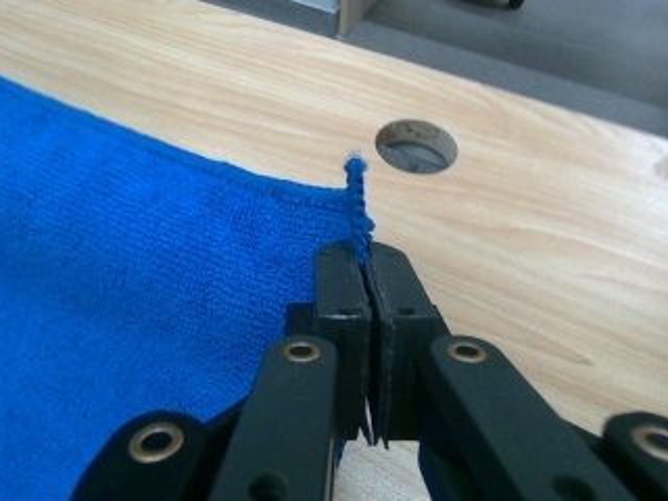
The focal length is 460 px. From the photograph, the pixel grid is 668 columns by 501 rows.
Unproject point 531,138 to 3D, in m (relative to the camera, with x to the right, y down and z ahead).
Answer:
(0.123, -0.070, 0.288)

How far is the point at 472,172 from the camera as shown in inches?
10.48

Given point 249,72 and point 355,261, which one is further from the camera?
point 249,72

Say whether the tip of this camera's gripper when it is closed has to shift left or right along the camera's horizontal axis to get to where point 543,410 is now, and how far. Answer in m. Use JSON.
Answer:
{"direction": "right", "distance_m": 0.022}

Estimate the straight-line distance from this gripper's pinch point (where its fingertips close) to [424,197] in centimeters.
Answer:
15.1

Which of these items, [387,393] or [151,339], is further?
[151,339]

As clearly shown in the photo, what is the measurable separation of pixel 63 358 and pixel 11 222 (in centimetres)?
5.8

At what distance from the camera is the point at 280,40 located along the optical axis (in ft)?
1.11

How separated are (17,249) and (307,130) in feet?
0.56

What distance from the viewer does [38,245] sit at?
16.8cm

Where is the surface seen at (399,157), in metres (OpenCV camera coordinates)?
(0.039, -0.055, 0.272)

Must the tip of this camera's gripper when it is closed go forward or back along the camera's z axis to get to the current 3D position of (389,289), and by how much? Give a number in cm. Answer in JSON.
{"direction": "back", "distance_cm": 2.5}

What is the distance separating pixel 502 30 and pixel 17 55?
1.55 metres

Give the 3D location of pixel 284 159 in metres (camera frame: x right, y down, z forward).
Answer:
(-0.029, -0.053, 0.262)

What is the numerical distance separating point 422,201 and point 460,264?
0.141 feet

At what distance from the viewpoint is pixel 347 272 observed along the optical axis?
0.09 m

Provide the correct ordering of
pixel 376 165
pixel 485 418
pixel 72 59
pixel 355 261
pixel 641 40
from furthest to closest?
1. pixel 641 40
2. pixel 72 59
3. pixel 376 165
4. pixel 355 261
5. pixel 485 418

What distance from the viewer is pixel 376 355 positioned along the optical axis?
82mm

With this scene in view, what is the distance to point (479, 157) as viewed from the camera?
0.899 feet

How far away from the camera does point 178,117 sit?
279mm

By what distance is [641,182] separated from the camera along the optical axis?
0.27 metres

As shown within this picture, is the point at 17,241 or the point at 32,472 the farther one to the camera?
the point at 17,241

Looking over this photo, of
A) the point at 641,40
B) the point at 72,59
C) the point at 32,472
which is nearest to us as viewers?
the point at 32,472

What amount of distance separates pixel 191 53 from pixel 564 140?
0.26 meters

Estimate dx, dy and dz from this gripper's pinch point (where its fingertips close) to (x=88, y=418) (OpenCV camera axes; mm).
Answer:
(-89, 51, 39)

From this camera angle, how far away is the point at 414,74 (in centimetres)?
32.3

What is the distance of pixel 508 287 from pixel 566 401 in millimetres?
56
